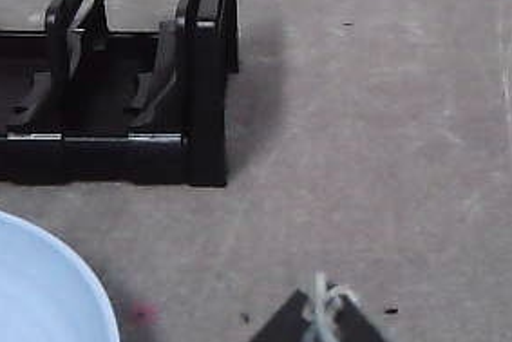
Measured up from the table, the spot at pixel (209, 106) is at 4 cm.
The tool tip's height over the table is 12 cm.
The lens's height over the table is 21 cm.
